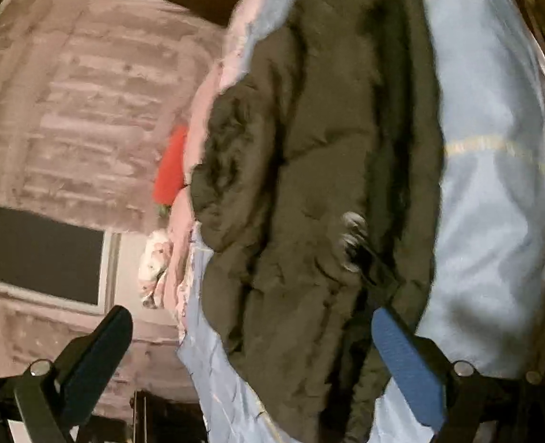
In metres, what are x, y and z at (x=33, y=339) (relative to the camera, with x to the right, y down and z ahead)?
(-1.470, 0.738, 1.250)

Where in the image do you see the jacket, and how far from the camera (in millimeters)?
(314, 188), 267 millimeters

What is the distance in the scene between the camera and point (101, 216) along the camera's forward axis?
1.515 m

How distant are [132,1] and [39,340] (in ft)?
7.907

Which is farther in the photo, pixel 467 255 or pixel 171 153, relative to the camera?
pixel 171 153

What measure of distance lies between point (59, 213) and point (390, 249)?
5.962ft

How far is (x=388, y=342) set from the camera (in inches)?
3.76

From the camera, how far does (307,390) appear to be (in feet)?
0.589

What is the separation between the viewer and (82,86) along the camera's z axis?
1.431 meters

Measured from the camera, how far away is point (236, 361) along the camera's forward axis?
368 millimetres

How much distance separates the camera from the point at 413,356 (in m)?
0.077

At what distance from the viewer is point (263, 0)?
81.6 centimetres

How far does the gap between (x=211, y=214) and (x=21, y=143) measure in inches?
67.87

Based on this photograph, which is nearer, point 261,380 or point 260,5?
point 261,380

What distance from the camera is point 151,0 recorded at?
1.562m

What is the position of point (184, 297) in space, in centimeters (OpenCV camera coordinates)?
(-39.0, 34.0, 122.9)

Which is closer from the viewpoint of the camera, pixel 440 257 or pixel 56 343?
pixel 440 257

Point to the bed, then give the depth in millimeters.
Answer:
(494,207), 130 millimeters

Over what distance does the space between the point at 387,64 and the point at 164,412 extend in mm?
2027
